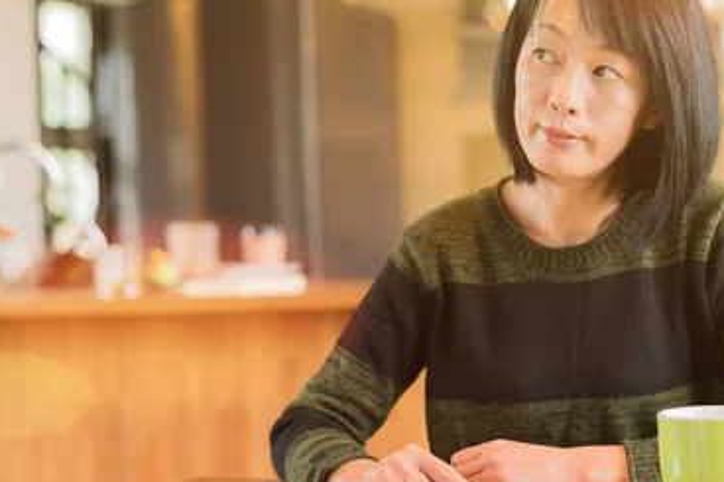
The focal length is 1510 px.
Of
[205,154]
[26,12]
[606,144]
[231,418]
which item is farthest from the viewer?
[205,154]

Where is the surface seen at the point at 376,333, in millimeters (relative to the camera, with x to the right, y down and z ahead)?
(15, 95, 1564)

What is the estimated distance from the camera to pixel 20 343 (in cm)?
335

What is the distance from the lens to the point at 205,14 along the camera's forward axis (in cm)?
548

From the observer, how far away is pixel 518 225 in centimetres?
155

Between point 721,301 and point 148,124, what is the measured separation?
429cm

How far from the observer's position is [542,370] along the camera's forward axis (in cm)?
149

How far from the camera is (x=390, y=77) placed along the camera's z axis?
592 cm

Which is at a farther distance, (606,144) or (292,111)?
(292,111)

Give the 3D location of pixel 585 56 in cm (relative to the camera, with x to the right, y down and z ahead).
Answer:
(21, -17, 139)

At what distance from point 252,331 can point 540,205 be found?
1784mm

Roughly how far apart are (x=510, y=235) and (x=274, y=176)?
3898 mm

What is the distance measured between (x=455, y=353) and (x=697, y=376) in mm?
241

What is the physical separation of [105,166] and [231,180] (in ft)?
3.43

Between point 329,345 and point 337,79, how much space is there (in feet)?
8.08

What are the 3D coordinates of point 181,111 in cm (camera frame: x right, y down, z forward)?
(-65, -47, 549)

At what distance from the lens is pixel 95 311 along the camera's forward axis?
10.7 feet

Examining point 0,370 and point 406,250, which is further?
point 0,370

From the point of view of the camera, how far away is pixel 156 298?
3.26 m

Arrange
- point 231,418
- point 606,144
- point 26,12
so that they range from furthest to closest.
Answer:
point 26,12 → point 231,418 → point 606,144

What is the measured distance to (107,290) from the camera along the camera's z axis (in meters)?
3.60

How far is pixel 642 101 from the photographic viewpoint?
1.41 m

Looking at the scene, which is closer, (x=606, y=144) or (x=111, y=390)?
(x=606, y=144)
